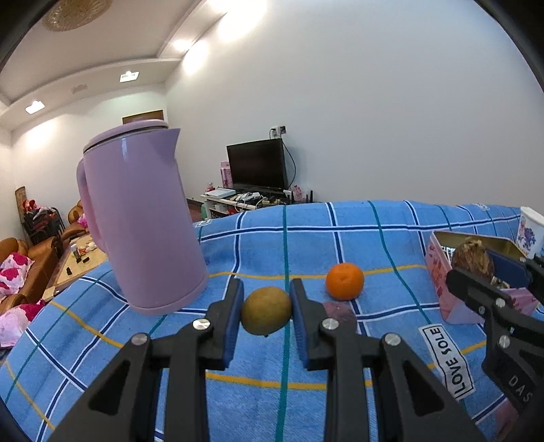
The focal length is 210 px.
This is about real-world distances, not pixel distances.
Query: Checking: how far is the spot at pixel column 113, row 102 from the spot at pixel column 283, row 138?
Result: I'd say 370.1 cm.
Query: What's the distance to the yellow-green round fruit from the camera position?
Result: Approximately 9.7 cm.
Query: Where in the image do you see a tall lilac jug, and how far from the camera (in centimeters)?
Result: column 143, row 220, 19.6 cm
